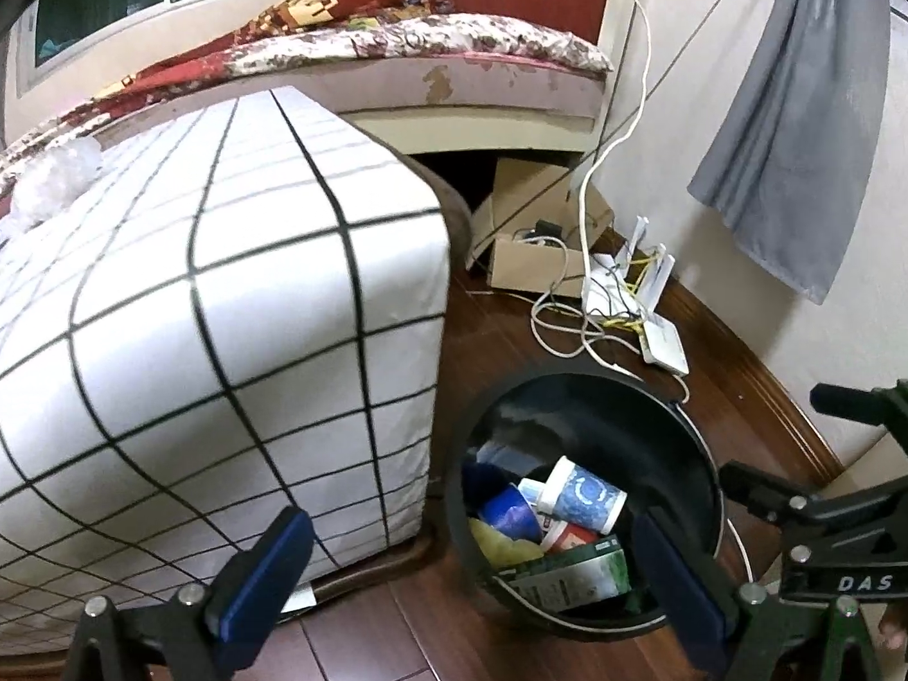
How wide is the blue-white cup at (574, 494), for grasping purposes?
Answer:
About 5.6 cm, judging by the image.
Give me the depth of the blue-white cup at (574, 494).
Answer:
About 39.3 cm.
